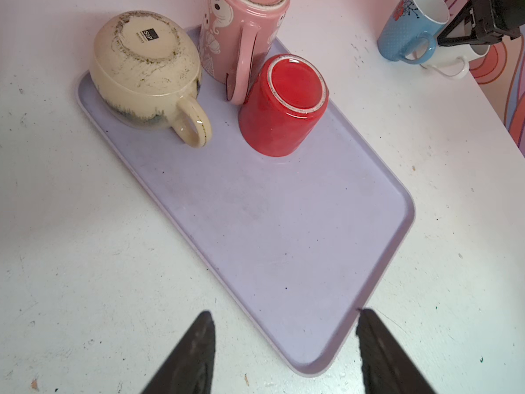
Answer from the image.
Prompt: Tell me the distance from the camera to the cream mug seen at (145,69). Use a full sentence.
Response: From the viewpoint of this photo, the cream mug seen at (145,69) is 25.7cm away.

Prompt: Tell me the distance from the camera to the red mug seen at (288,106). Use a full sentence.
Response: From the viewpoint of this photo, the red mug seen at (288,106) is 30.5cm away.

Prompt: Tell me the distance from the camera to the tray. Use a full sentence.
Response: From the viewpoint of this photo, the tray is 33.2cm away.

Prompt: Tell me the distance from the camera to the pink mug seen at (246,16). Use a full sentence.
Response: From the viewpoint of this photo, the pink mug seen at (246,16) is 29.8cm away.

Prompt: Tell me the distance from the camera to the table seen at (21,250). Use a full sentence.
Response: From the viewpoint of this photo, the table is 24.8cm away.

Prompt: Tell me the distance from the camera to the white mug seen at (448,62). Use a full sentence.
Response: From the viewpoint of this photo, the white mug seen at (448,62) is 56.5cm away.

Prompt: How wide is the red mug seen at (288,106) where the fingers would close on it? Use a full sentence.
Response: Width-wise, the red mug seen at (288,106) comes in at 8.0cm.

